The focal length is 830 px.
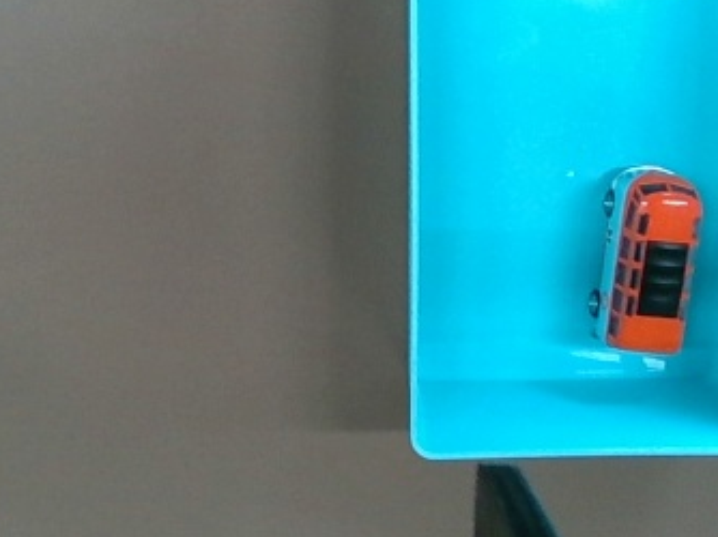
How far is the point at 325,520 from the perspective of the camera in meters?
0.65

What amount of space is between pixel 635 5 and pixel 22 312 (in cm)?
48.5

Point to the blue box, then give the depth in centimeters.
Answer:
(525, 91), 57.8 centimeters

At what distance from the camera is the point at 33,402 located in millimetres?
614

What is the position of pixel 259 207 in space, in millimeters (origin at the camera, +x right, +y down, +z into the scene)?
(-71, -44, 588)

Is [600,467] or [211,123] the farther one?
[600,467]

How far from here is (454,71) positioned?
572 mm

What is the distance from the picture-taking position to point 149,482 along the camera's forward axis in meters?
0.63

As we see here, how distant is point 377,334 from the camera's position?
2.019 feet

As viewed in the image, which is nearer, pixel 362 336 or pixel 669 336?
pixel 669 336

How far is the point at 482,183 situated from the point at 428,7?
129mm

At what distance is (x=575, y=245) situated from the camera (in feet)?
1.99

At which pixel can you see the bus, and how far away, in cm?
[654, 265], 55.7 cm

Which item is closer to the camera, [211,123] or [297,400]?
[211,123]

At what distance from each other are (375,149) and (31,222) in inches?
9.92

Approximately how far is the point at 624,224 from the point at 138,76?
0.34 m

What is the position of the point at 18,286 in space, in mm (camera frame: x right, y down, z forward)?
(-248, 14, 593)

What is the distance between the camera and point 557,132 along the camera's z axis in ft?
1.92

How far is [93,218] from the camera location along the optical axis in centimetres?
58.3
